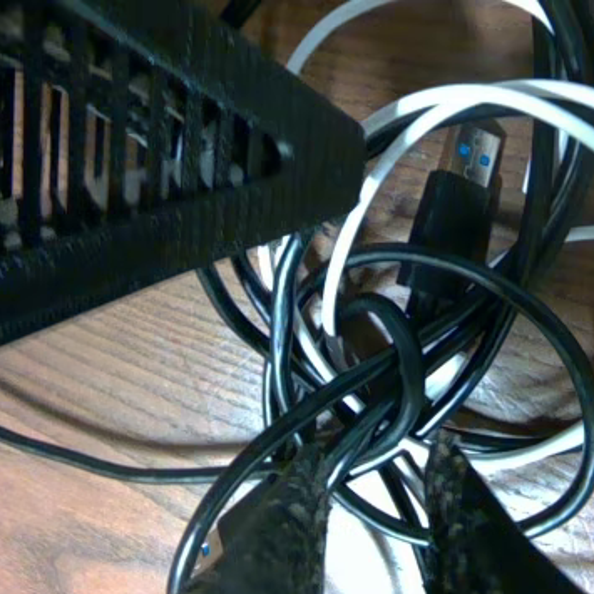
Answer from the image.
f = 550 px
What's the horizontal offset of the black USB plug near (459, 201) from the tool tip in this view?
Right 0.8 inches
